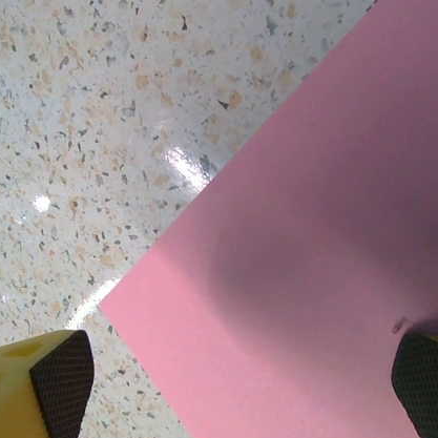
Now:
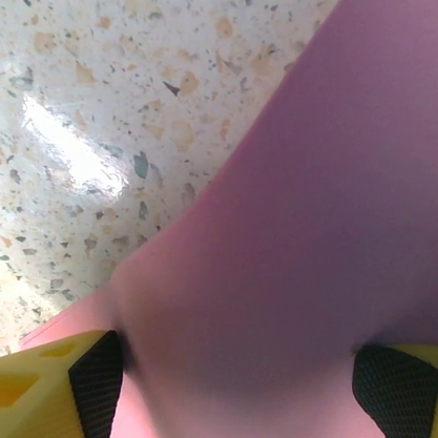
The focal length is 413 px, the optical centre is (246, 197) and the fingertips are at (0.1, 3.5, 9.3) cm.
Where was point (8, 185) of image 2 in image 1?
[120, 186]
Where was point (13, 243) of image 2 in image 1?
[123, 230]
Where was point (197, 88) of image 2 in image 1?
[241, 102]
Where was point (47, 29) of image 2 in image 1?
[144, 72]
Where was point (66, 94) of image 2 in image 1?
[155, 116]
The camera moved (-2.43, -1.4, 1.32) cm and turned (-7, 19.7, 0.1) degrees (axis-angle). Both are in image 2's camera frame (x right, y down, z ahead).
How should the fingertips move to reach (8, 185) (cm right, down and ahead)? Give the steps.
In image 1: (120, 186)
Lens distortion: small
Without the rotation = (120, 186) rotated by (7, -19.7, -0.1) degrees = (-65, 128)
Parallax in x = -65 - 8 = -73 px
Pixels from centre = -65 - 246 = -311 px
Depth = (focal length × move right - pixels from centre × move ahead) / parallax = (413 × (-2.43) - (-311) × 1.32) / (-73) = (-1003.59 - (-410.52)) / (-73) = -593.07 / (-73) = 8.1 cm
Right of the camera = (x - centre x) × depth / focal length = (8 - 246) × 8.1 / 413 = -4.7 cm
Down from the camera = (y - centre y) × depth / focal length = (185 - 197) × 8.1 / 413 = -0.2 cm
From the fingertips = (right, down, depth) - fingertips = (-4.7, -0.2, 8.1) - (0.1, 3.5, 9.3) = (-4.8, -3.7, -1.2) cm
Would closing now pinch that exact spot? no
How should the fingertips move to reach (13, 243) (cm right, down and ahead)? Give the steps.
In image 1: (123, 230)
Lens distortion: small
Without the rotation = (123, 230) rotated by (7, -19.7, -0.1) degrees = (-57, 181)
Parallax in x = -57 - 13 = -70 px
Pixels from centre = -57 - 246 = -303 px
Depth = (focal length × move right - pixels from centre × move ahead) / parallax = (413 × (-2.43) - (-303) × 1.32) / (-70) = (-1003.59 - (-399.96)) / (-70) = -603.63 / (-70) = 8.6 cm
Right of the camera = (x - centre x) × depth / focal length = (13 - 246) × 8.6 / 413 = -4.9 cm
Down from the camera = (y - centre y) × depth / focal length = (243 - 197) × 8.6 / 413 = 1.0 cm
From the fingertips = (right, down, depth) - fingertips = (-4.9, 1.0, 8.6) - (0.1, 3.5, 9.3) = (-5.0, -2.5, -0.7) cm
Would closing now pinch that exact spot? no
